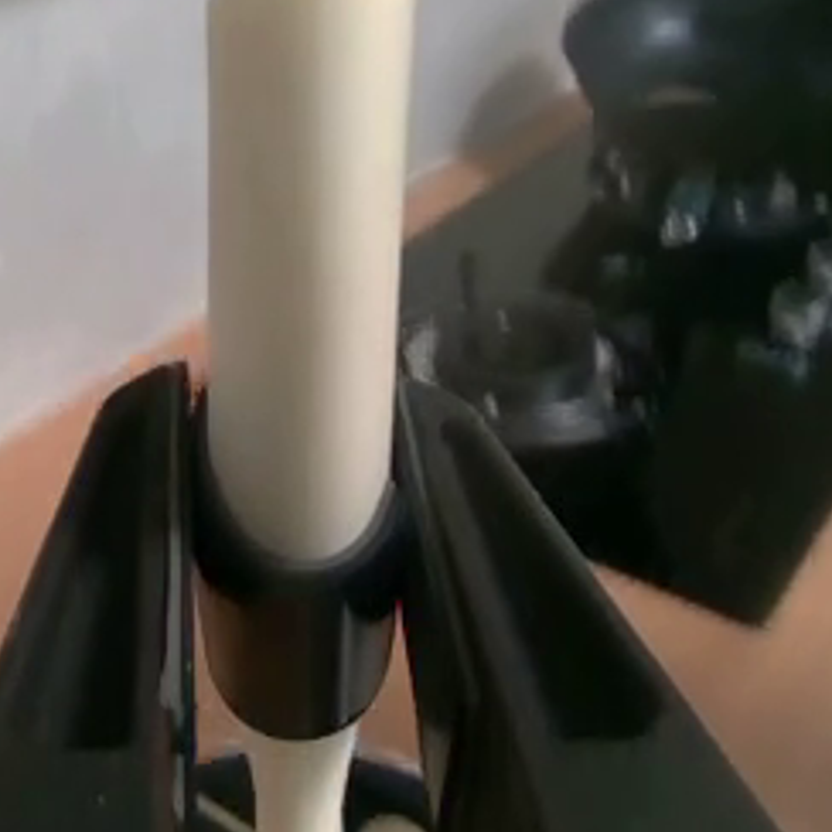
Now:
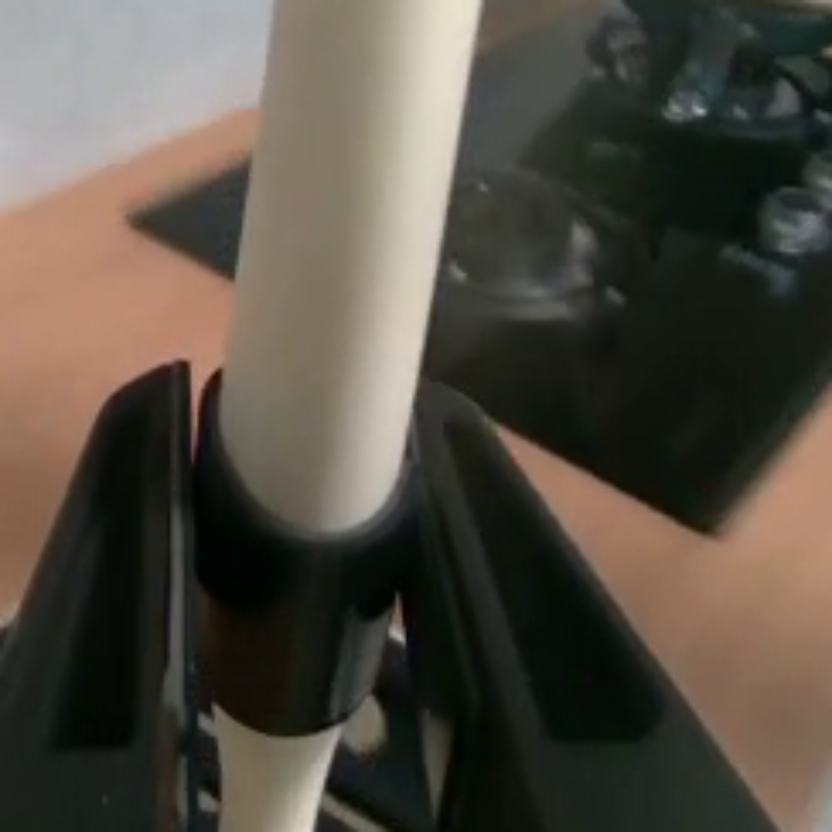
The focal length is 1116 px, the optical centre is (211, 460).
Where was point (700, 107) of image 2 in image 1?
[700, 217]
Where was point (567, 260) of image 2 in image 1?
[593, 381]
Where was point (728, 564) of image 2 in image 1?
[778, 648]
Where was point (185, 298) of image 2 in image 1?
hidden
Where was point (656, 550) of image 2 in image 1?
[710, 643]
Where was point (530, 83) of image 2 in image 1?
[539, 214]
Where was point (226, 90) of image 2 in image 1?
hidden
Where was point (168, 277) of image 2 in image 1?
hidden
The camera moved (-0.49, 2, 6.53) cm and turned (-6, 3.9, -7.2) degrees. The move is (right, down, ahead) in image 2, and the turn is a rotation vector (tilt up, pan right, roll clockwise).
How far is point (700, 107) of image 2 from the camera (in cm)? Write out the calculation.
Match in image 1: (700, 217)
Lens distortion: small
Corrected for the turn = (700, 217) rotated by (6, -3.9, 7.2) degrees = (657, 160)
Parallax in y = 160 - 107 = 53 px
Pixels from centre = 160 - 460 = -300 px
Depth = (focal length * move down - pixels from centre * move ahead) / parallax = (1116 * 2 - (-300) * 6.53) / 53 = (2232 - (-1959)) / 53 = 4191 / 53 = 79.1 cm
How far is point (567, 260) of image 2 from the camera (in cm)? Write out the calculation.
Match in image 1: (593, 381)
Lens distortion: small
Corrected for the turn = (593, 381) rotated by (6, -3.9, 7.2) degrees = (528, 309)
Parallax in y = 309 - 260 = 49 px
Pixels from centre = 309 - 460 = -151 px
Depth = (focal length * move down - pixels from centre * move ahead) / parallax = (1116 * 2 - (-151) * 6.53) / 49 = (2232 - (-986.03)) / 49 = 3218.03 / 49 = 65.7 cm
